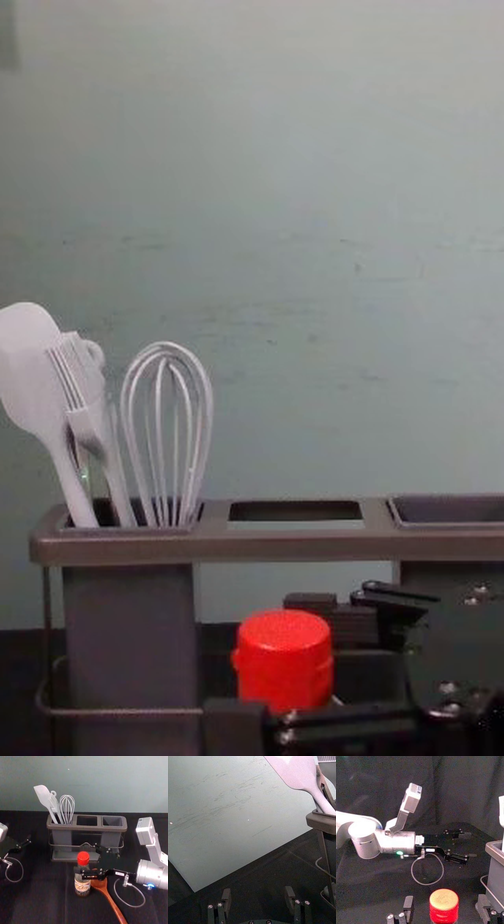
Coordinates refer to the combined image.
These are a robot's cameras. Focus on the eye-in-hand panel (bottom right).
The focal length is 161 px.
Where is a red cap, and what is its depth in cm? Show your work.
Pixel: (443, 905)
Edge pixels: (429, 907), (458, 907)
Size in the image = 458 − 429 = 29 px
Physical size ≈ 2.8 cm
Depth = focal length × physical size / size in the image = 161 × 2.8 / 29 = 15.5 cm
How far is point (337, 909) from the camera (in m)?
0.357
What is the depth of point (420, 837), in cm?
40.2
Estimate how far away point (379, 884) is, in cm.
43.3
